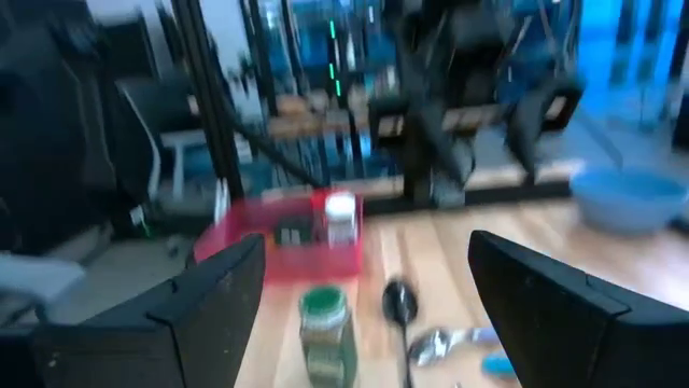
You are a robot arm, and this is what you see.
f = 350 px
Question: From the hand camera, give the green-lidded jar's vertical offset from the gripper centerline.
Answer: Down 18.8 centimeters.

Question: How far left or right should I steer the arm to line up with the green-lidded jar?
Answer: Left 2.3 centimeters.

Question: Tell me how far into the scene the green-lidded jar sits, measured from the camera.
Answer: 32.0 centimeters.

